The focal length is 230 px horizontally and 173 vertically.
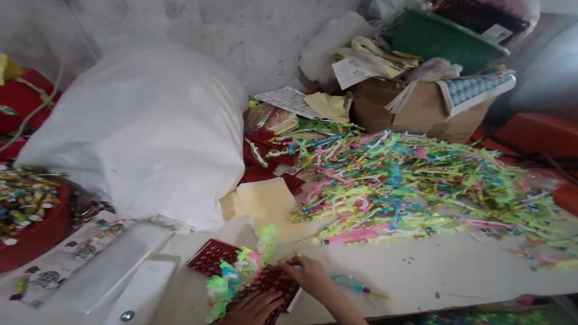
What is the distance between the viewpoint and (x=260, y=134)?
899 millimetres

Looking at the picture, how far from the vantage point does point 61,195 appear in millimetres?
461

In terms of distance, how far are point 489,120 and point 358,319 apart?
4.677ft

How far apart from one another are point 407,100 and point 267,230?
0.71 meters

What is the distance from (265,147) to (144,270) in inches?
23.86

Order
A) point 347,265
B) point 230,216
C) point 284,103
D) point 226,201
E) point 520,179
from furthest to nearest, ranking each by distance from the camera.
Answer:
point 284,103 > point 520,179 > point 226,201 > point 230,216 > point 347,265

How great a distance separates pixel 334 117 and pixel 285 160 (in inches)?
13.95

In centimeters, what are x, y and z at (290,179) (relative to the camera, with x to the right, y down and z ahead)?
(0.4, 7.9, 76.3)

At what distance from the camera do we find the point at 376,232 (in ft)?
1.84

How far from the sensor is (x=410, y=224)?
23.28 inches

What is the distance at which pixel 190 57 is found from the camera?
0.80m

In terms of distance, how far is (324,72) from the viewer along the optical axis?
1.04 m

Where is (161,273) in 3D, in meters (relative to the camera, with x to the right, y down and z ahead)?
(-0.253, 0.289, 0.384)

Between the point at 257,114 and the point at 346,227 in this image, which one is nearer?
the point at 346,227

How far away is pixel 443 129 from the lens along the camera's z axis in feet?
2.84

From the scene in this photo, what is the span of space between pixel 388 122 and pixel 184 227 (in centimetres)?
80.1

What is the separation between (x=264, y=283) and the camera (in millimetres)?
413

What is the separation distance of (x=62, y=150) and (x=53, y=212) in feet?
0.59

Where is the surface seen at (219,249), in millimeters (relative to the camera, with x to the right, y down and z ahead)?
(-163, 266, 477)

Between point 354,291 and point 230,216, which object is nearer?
point 354,291

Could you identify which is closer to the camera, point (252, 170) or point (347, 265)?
point (347, 265)

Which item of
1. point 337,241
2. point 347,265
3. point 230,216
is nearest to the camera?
point 347,265

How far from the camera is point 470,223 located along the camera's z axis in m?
0.64
